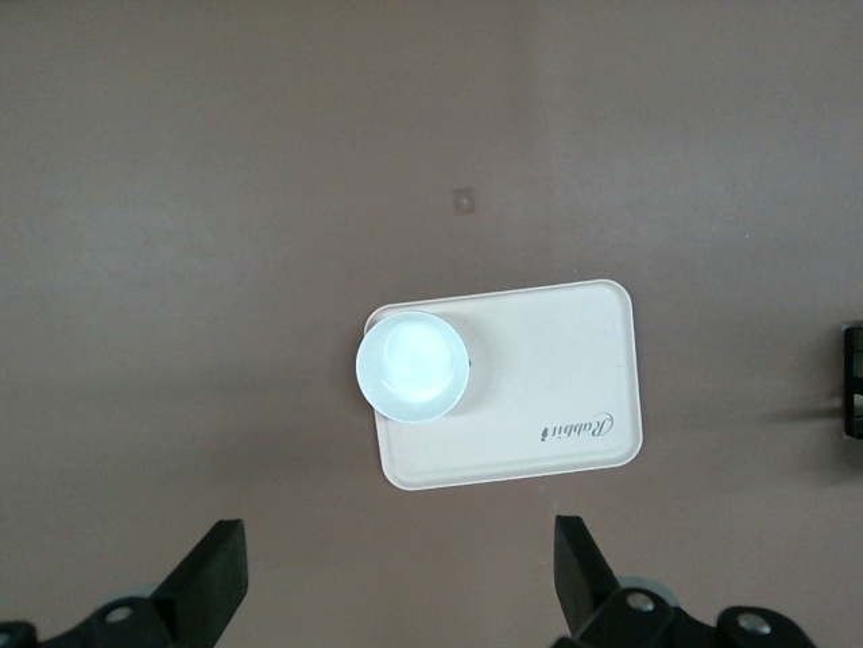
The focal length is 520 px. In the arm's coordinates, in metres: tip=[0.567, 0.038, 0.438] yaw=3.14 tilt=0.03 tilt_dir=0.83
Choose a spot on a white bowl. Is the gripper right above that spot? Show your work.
White bowl: pixel (411, 357)
Spot straight below the gripper: (435, 343)
Gap right in the image ~ -0.026 m
Gap up in the image ~ -0.016 m
Image right, in the arm's axes = (cos(yaw), sin(yaw)) = (cos(3.14), sin(3.14)) = (-1.000, 0.002)
Image up, in the arm's axes = (-sin(yaw), cos(yaw)) = (-0.002, -1.000)
Move = gap right * image right + gap up * image up = -0.026 * (-1.000, 0.002) + (-0.016) * (-0.002, -1.000) = (0.026, 0.016) m
Target = tip + move = (0.567, 0.038) + (0.026, 0.016) = (0.593, 0.054) m
Distance to move = sqrt(0.026**2 + 0.016**2) = 0.031 m
Lined up (within 0.02 m)? 0.031 >= 0.02, so no
